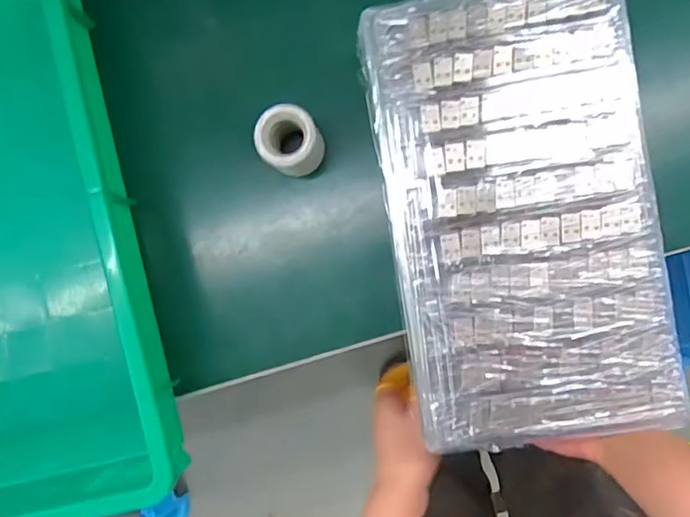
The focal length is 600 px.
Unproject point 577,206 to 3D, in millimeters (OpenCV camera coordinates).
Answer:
(148, -33, 378)

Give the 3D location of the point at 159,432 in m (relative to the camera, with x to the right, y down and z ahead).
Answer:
(-0.128, 0.120, 0.410)

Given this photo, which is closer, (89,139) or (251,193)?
(89,139)

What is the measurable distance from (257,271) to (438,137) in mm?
183

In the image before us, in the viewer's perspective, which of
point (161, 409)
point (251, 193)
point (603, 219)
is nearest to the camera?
point (603, 219)

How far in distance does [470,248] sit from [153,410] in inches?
9.52

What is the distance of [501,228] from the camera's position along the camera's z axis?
0.383m

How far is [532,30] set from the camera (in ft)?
1.247

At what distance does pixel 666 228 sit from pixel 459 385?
19.6cm

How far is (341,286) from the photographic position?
46.9 cm

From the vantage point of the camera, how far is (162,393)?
1.431 feet

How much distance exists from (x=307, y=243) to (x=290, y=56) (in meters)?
0.153

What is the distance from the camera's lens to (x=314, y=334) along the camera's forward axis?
1.533 feet

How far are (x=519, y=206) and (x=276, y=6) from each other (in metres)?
0.264

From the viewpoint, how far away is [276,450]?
1284 millimetres

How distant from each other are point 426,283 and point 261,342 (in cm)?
15.9

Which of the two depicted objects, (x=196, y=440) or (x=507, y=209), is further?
(x=196, y=440)

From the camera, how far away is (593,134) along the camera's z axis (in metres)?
0.377

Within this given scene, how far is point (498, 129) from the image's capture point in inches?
15.08

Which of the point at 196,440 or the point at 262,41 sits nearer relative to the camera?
the point at 262,41

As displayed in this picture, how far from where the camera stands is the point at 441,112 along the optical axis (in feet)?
1.264

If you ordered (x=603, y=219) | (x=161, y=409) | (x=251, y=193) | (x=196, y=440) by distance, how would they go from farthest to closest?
(x=196, y=440) → (x=251, y=193) → (x=161, y=409) → (x=603, y=219)

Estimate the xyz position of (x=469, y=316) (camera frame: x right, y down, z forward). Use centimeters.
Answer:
(8.0, 3.7, 38.4)
